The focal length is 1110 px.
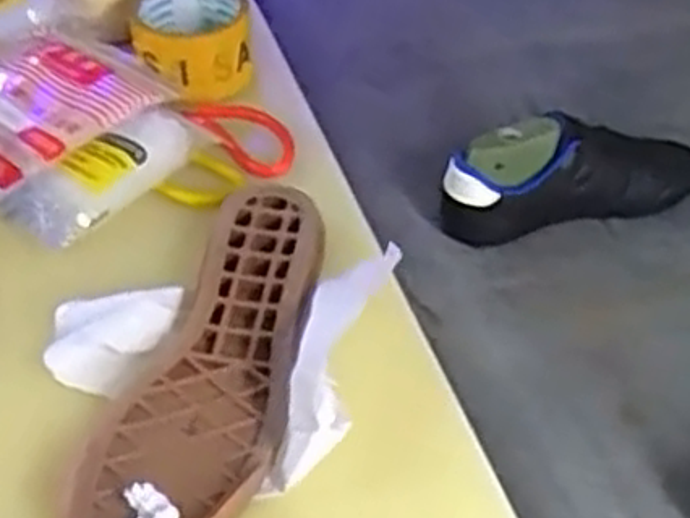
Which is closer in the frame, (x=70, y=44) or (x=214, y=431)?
(x=214, y=431)

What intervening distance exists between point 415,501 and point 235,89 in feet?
1.247

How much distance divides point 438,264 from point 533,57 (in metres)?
0.286

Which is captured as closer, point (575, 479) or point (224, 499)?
point (224, 499)

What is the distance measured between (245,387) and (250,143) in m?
0.239

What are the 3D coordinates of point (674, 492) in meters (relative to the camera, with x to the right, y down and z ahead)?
(0.203, 0.144, 0.675)

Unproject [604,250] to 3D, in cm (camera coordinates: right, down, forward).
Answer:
(19.8, -0.7, 83.7)

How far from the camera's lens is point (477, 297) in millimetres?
800

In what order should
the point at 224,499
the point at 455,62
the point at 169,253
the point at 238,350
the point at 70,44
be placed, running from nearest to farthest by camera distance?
the point at 224,499, the point at 238,350, the point at 169,253, the point at 70,44, the point at 455,62

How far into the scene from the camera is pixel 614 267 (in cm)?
82.2

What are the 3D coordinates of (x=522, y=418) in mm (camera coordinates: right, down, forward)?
(113, 102, 704)

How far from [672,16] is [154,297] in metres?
0.631

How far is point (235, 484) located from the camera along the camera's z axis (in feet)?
1.943

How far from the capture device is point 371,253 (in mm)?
710

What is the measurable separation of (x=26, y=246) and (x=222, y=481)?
9.24 inches

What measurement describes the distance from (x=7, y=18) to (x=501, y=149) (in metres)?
0.380

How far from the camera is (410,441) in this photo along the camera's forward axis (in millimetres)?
618

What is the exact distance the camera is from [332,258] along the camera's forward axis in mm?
712

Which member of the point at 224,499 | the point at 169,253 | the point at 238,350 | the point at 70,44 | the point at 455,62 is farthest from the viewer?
the point at 455,62

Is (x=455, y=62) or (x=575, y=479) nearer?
(x=575, y=479)

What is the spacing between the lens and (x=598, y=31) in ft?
3.439

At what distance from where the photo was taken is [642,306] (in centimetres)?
79.3

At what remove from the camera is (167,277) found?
2.282 feet
